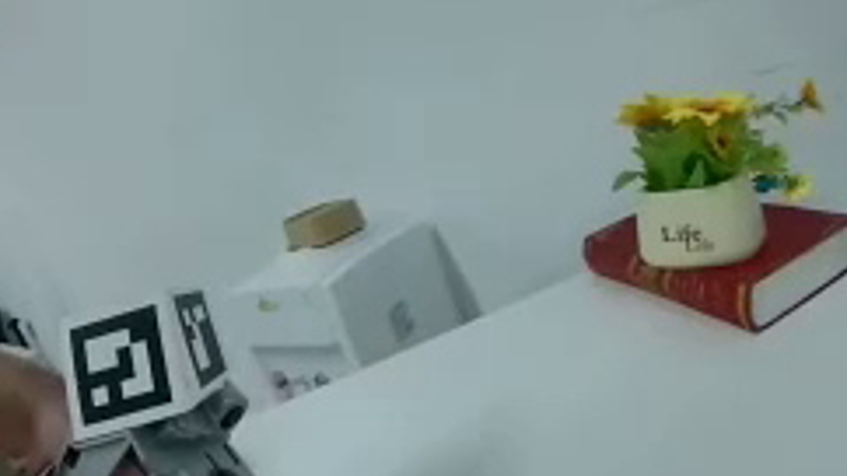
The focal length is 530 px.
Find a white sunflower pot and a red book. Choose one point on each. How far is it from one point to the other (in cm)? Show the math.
White sunflower pot: at (708, 225), depth ≈ 46.6 cm
Red book: at (803, 257), depth ≈ 43.3 cm
Offset across the image ≈ 8.5 cm
Depth offset = 46.6 - 43.3 = 3.3 cm
Total distance = sqrt(offset across the image^2 + depth offset^2) = sqrt(8.5^2 + 3.3^2) = 9.1 cm
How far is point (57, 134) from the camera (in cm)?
174.0
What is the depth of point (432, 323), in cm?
97.7
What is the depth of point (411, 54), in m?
0.874
